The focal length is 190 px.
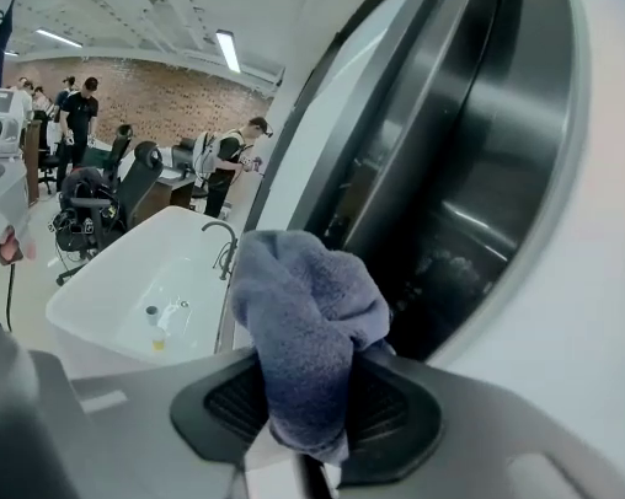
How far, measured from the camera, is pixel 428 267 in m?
0.106

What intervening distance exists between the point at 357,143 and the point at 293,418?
192 millimetres

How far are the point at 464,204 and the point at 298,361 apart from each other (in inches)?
4.95

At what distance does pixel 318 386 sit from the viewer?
7.2 cm

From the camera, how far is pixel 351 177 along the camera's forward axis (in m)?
0.149

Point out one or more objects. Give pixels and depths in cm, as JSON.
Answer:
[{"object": "bunched cloth", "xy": [309, 316], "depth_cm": 7.7}]

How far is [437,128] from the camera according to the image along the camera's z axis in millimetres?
102

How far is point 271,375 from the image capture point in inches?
2.83

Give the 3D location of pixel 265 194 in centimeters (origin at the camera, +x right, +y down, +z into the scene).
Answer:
(-42.5, -49.6, 161.6)

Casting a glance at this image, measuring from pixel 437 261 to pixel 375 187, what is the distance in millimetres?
61

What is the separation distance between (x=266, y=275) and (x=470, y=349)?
0.115m

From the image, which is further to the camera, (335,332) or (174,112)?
(174,112)

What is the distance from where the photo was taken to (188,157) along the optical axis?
2.099 m

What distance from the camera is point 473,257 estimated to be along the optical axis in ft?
0.275

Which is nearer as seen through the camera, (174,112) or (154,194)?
(154,194)

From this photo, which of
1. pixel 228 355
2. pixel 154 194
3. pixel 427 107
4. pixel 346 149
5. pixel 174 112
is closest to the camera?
pixel 228 355

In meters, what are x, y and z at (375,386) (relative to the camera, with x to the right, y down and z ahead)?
(0.026, 0.056, 0.064)

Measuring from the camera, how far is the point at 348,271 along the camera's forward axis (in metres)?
0.093
